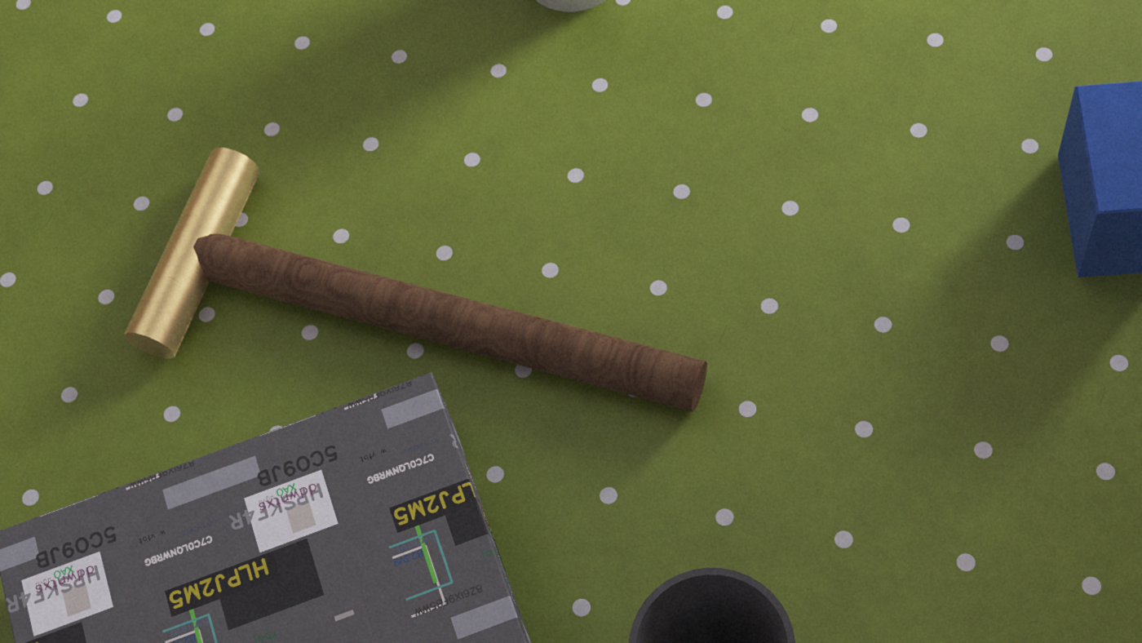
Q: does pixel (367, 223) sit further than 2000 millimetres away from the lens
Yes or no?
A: No
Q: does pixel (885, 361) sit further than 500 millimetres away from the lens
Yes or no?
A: Yes
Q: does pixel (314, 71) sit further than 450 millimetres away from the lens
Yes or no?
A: Yes
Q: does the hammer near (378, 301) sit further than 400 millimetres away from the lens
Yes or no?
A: Yes
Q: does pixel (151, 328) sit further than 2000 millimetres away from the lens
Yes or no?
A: No
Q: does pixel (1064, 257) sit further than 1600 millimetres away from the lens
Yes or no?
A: No
